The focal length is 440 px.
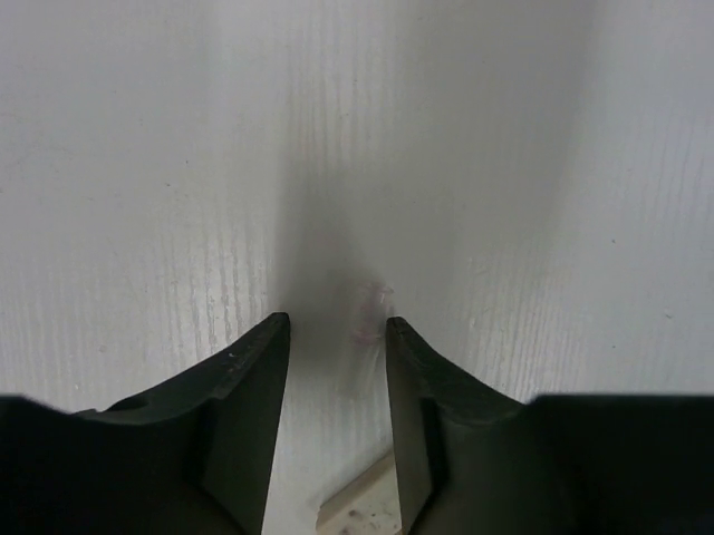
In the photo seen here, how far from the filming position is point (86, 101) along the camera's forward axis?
0.131 m

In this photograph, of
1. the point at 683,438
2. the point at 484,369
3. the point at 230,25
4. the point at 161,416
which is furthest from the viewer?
the point at 484,369

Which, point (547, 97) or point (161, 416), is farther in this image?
point (547, 97)

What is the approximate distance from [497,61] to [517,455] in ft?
0.412

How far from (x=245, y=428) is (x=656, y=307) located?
5.55 inches

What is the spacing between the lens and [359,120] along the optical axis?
134 millimetres

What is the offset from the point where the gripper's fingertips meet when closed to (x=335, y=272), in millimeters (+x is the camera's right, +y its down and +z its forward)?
(0, -17, -6)

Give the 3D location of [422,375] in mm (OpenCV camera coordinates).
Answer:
(15, 21, 92)

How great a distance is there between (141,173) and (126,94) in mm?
24

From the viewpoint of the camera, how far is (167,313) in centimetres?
14.5

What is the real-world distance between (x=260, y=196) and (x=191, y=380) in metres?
0.068

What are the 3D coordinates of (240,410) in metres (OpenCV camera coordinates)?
(-0.022, 0.027, 0.084)

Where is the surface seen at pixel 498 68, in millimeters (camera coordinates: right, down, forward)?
(44, -63, 132)

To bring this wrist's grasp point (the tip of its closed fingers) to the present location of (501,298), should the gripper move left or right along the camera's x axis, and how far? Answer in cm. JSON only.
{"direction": "right", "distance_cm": 5.5}

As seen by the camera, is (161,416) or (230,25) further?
(230,25)

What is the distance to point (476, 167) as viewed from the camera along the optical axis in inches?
5.42

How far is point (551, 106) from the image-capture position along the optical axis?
13.4 centimetres

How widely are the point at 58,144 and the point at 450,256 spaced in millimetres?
128

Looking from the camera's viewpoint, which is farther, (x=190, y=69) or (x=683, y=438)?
(x=190, y=69)

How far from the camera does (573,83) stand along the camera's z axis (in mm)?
133

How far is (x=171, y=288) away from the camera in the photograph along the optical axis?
5.64 inches

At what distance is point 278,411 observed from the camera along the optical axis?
4.99 inches

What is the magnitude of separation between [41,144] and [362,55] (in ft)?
0.336

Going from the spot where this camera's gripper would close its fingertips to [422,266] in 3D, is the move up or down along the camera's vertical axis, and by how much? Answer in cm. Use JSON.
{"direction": "up", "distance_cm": 1.9}

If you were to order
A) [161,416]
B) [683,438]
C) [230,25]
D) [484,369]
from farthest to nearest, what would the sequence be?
[484,369] → [230,25] → [161,416] → [683,438]

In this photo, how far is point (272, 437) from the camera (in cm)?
11.8

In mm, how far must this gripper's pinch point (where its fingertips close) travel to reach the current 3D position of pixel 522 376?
68
